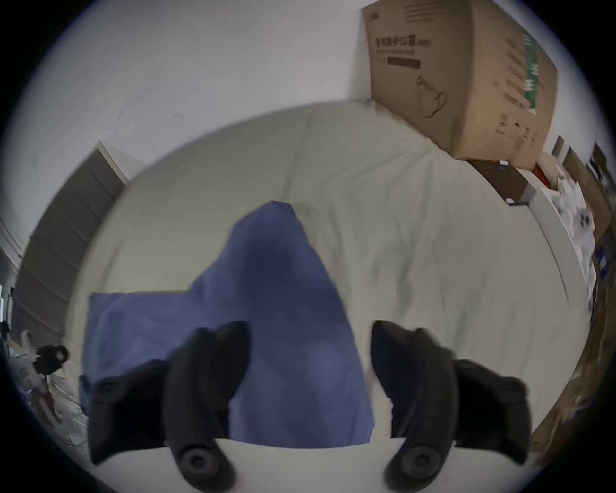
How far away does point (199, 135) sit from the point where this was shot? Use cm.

Estimated at 69.3 cm.

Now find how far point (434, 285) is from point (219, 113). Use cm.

About 98.1 cm, straight-line.

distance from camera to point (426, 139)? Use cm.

I'd estimate 36.5 cm.

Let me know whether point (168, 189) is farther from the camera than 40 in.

nope

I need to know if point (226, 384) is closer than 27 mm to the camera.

nope

